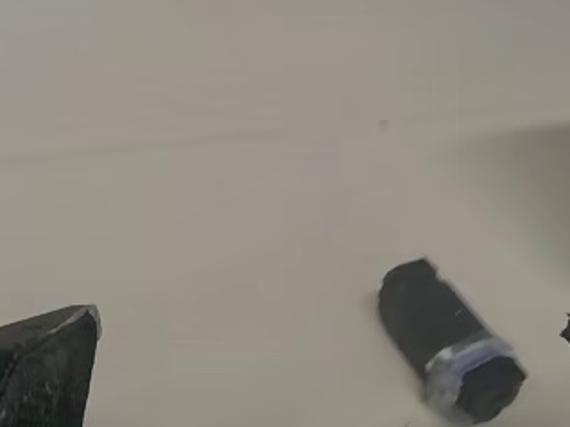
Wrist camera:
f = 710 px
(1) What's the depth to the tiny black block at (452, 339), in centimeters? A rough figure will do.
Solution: 16 centimeters.
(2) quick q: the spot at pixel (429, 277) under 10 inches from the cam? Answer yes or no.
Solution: Yes.
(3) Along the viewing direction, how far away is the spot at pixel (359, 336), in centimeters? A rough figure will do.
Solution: 18 centimeters.
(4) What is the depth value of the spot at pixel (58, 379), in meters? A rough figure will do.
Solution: 0.08 meters.
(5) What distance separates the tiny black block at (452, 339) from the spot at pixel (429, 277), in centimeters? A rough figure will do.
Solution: 2 centimeters.
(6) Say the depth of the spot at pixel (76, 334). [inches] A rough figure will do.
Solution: 4 inches.
